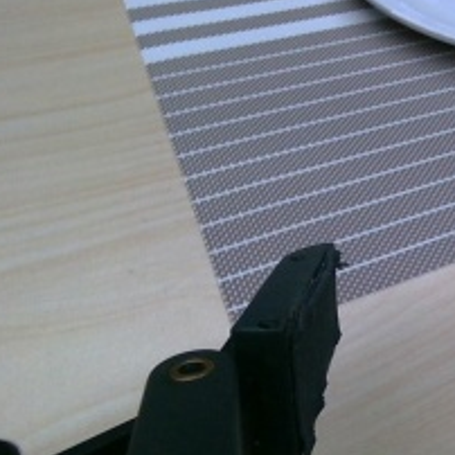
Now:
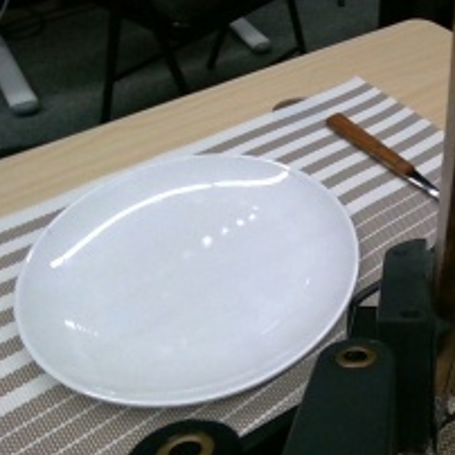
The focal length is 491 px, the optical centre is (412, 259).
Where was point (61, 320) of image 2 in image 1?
out of view
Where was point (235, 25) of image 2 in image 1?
out of view
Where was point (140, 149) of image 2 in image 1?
out of view
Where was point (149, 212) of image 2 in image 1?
out of view
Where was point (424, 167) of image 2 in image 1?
out of view
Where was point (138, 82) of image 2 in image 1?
out of view
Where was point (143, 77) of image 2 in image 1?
out of view
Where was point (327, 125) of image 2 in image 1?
out of view
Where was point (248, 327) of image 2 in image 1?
out of view
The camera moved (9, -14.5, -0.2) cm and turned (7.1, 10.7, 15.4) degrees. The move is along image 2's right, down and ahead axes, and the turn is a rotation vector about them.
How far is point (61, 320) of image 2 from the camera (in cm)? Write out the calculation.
Same point in image 1: out of view, so can't triangulate
Estimated depth ≈ 27.8 cm
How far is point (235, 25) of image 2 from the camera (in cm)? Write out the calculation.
Same point in image 1: out of view, so can't triangulate
Estimated depth ≈ 174.9 cm
